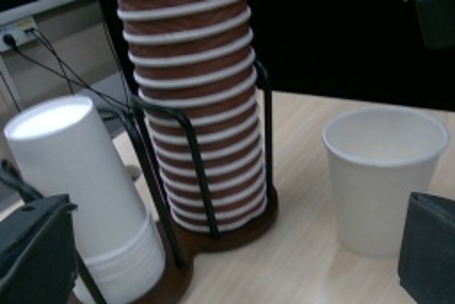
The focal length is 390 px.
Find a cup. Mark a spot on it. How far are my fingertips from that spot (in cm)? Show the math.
Where the fingertips would meet: at (240, 209), depth: about 11.4 cm
Cup: at (384, 141), depth: about 28.3 cm
Forward = object depth - fingertip depth = 28.3 - 11.4 = 16.9 cm
Right of the fingertips: about 12.1 cm
Down from the fingertips: about -3.9 cm
Total distance = sqrt(forward^2 + right^2 + down^2) = sqrt(16.9^2 + 12.1^2 + (-3.9)^2) = 21.1 cm
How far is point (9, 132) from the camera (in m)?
0.221
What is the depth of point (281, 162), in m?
0.405
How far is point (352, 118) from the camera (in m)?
0.281
